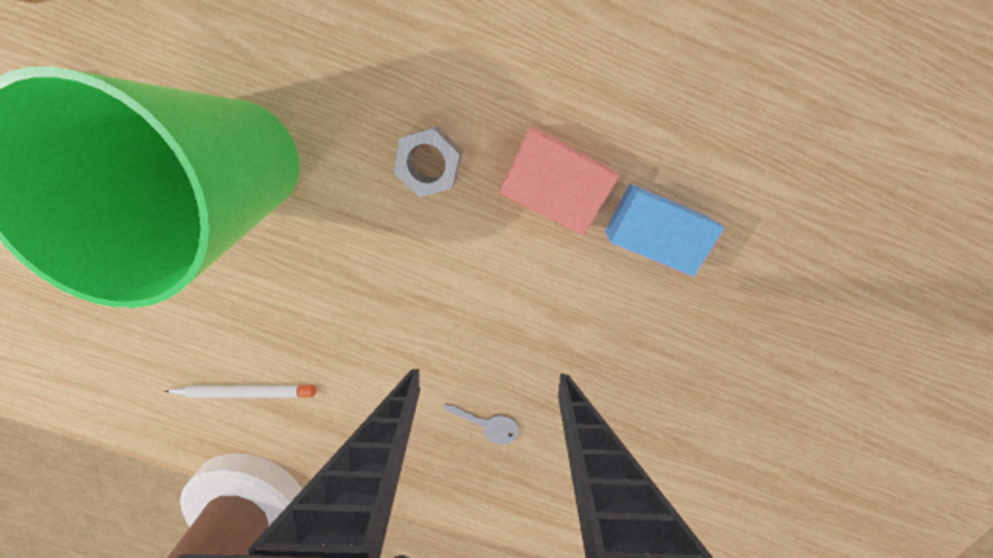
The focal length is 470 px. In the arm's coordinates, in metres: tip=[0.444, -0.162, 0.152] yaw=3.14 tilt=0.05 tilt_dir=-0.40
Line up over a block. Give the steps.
Block: pixel (557, 182)
Going straight down, the gripper lands at: (502, 263)
Error right in the image ~ 0.027 m
Error up in the image ~ 0.055 m
Image right, in the arm's axes = (cos(yaw), sin(yaw)) = (cos(3.14), sin(3.14)) = (-1.000, 0.002)
Image up, in the arm's axes = (-sin(yaw), cos(yaw)) = (-0.002, -1.000)
Move = error right * image right + error up * image up = 0.027 * (-1.000, 0.002) + 0.055 * (-0.002, -1.000) = (-0.027, -0.055) m
New position = tip + move = (0.444, -0.162) + (-0.027, -0.055) = (0.417, -0.217) m
Distance to move = sqrt((-0.027)**2 + (-0.055)**2) = 0.061 m
Already lined up (within 0.02 m)? 0.061 >= 0.02, so no
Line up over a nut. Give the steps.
Nut: pixel (411, 171)
Going straight down, the gripper lands at: (502, 263)
Error right in the image ~ -0.052 m
Error up in the image ~ 0.056 m
Image right, in the arm's axes = (cos(yaw), sin(yaw)) = (cos(3.14), sin(3.14)) = (-1.000, 0.002)
Image up, in the arm's axes = (-sin(yaw), cos(yaw)) = (-0.002, -1.000)
Move = error right * image right + error up * image up = -0.052 * (-1.000, 0.002) + 0.056 * (-0.002, -1.000) = (0.052, -0.056) m
New position = tip + move = (0.444, -0.162) + (0.052, -0.056) = (0.496, -0.218) m
Distance to move = sqrt(0.052**2 + (-0.056)**2) = 0.076 m
Already lined up (within 0.02 m)? 0.076 >= 0.02, so no
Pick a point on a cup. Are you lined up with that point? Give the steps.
Cup: pixel (128, 185)
Going straight down, the gripper lands at: (502, 263)
Error right in the image ~ -0.183 m
Error up in the image ~ 0.051 m
Image right, in the arm's axes = (cos(yaw), sin(yaw)) = (cos(3.14), sin(3.14)) = (-1.000, 0.002)
Image up, in the arm's axes = (-sin(yaw), cos(yaw)) = (-0.002, -1.000)
Move = error right * image right + error up * image up = -0.183 * (-1.000, 0.002) + 0.051 * (-0.002, -1.000) = (0.183, -0.051) m
New position = tip + move = (0.444, -0.162) + (0.183, -0.051) = (0.627, -0.213) m
Distance to move = sqrt(0.183**2 + (-0.051)**2) = 0.190 m
Lined up (within 0.02 m)? 0.190 >= 0.02, so no
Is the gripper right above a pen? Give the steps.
Pen: pixel (245, 391)
Going straight down, the gripper lands at: (502, 263)
Error right in the image ~ -0.175 m
Error up in the image ~ -0.101 m
Image right, in the arm's axes = (cos(yaw), sin(yaw)) = (cos(3.14), sin(3.14)) = (-1.000, 0.002)
Image up, in the arm's axes = (-sin(yaw), cos(yaw)) = (-0.002, -1.000)
Move = error right * image right + error up * image up = -0.175 * (-1.000, 0.002) + (-0.101) * (-0.002, -1.000) = (0.175, 0.101) m
New position = tip + move = (0.444, -0.162) + (0.175, 0.101) = (0.619, -0.061) m
Distance to move = sqrt(0.175**2 + 0.101**2) = 0.202 m
Lined up (within 0.02 m)? 0.202 >= 0.02, so no
